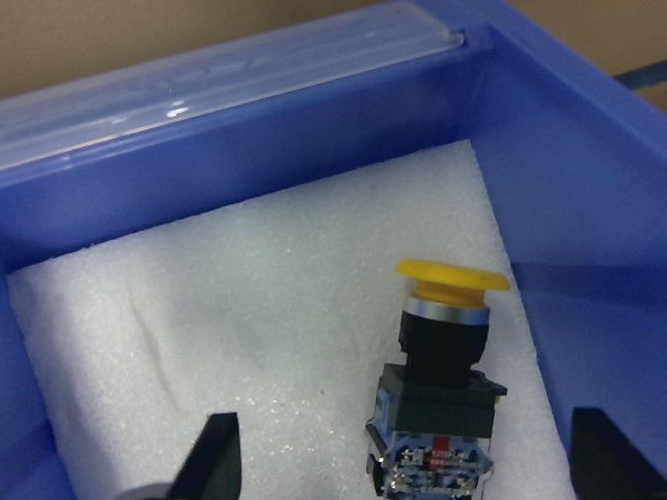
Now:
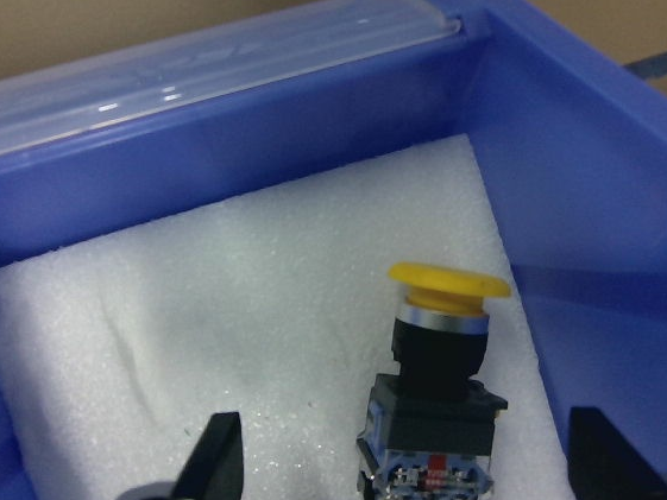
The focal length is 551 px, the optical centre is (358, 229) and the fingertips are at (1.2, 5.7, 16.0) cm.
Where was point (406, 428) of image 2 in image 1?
[412, 412]
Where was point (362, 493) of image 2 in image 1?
[371, 475]
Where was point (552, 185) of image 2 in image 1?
[548, 187]
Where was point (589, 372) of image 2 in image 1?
[583, 362]
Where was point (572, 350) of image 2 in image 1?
[568, 342]
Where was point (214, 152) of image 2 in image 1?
[232, 158]
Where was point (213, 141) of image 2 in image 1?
[230, 148]
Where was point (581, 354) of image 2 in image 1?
[577, 345]
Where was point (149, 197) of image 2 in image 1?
[174, 199]
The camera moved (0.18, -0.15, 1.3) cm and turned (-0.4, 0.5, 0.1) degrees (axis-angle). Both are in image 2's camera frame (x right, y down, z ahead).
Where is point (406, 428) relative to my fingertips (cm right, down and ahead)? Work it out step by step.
Same point in image 1: (412, 412)
Lens distortion: small
With the camera's turn undone = (412, 412) rotated by (0.4, -0.5, -0.1) degrees = (407, 408)
Parallax in y = 408 - 428 = -20 px
Pixels from centre = 408 - 229 = 179 px
Depth = (focal length * move down - pixels from centre * move ahead) / parallax = (551 * (-0.15) - 179 * 1.3) / (-20) = (-82.65 - 232.7) / (-20) = -315.35 / (-20) = 15.8 cm
Right of the camera = (x - centre x) * depth / focal length = (406 - 358) * 15.8 / 551 = 1.4 cm
Down from the camera = (y - centre y) * depth / focal length = (428 - 229) * 15.8 / 551 = 5.7 cm
From the fingertips = (right, down, depth) - fingertips = (1.4, 5.7, 15.8) - (1.2, 5.7, 16.0) = (0.2, 0.0, -0.2) cm
Between the fingers? yes
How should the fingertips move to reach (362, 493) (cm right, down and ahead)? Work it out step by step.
Same point in image 1: (371, 475)
Lens distortion: small
With the camera's turn undone = (371, 475) rotated by (0.4, -0.5, -0.1) degrees = (367, 470)
Parallax in y = 470 - 493 = -23 px
Pixels from centre = 470 - 229 = 241 px
Depth = (focal length * move down - pixels from centre * move ahead) / parallax = (551 * (-0.15) - 241 * 1.3) / (-23) = (-82.65 - 313.3) / (-23) = -395.95 / (-23) = 17.2 cm
Right of the camera = (x - centre x) * depth / focal length = (362 - 358) * 17.2 / 551 = 0.1 cm
Down from the camera = (y - centre y) * depth / focal length = (493 - 229) * 17.2 / 551 = 8.2 cm
From the fingertips = (right, down, depth) - fingertips = (0.1, 8.2, 17.2) - (1.2, 5.7, 16.0) = (-1.1, 2.5, 1.2) cm
Between the fingers? no
